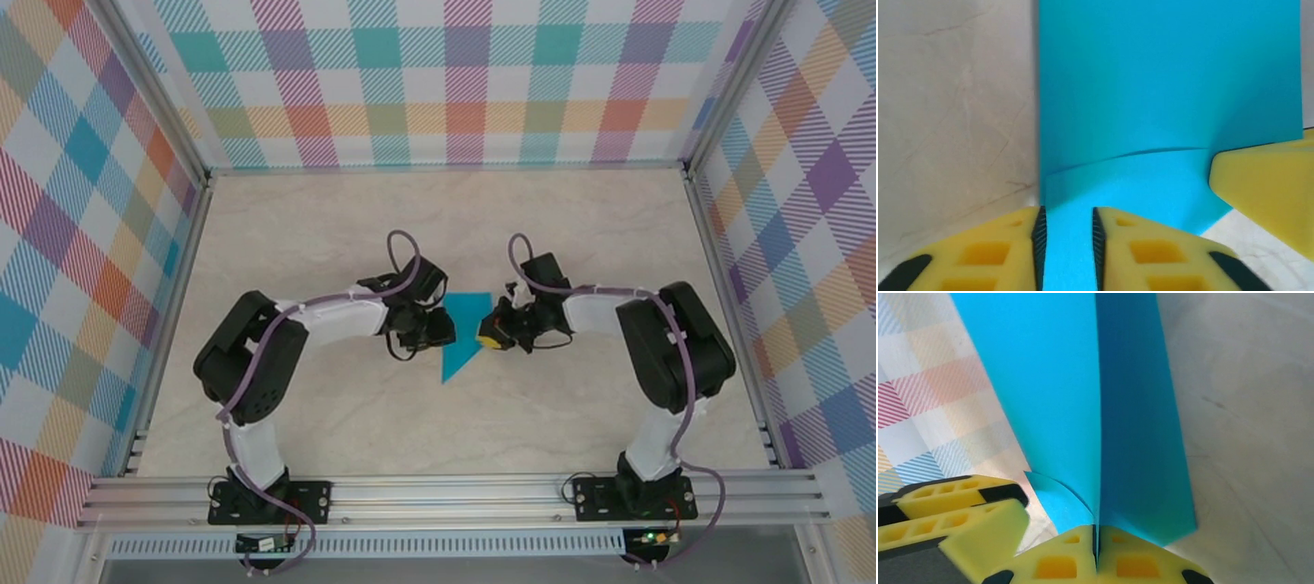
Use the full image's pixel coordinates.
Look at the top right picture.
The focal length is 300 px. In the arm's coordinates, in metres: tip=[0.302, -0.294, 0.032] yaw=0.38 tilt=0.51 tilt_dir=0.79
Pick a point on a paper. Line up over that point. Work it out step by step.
Paper: pixel (1170, 40)
Going straight down, the gripper lands at: (1053, 204)
Gap right in the image ~ 0.045 m
Gap up in the image ~ 0.054 m
Image right, in the arm's axes = (cos(yaw), sin(yaw)) = (cos(0.38), sin(0.38)) = (0.929, 0.371)
Image up, in the arm's axes = (-sin(yaw), cos(yaw)) = (-0.371, 0.929)
Move = gap right * image right + gap up * image up = 0.045 * (0.929, 0.371) + 0.054 * (-0.371, 0.929) = (0.022, 0.067) m
New position = tip + move = (0.302, -0.294) + (0.022, 0.067) = (0.324, -0.227) m
Distance to move = sqrt(0.022**2 + 0.067**2) = 0.071 m
Lined up before the move (within 0.02 m)? 0.071 >= 0.02, so no
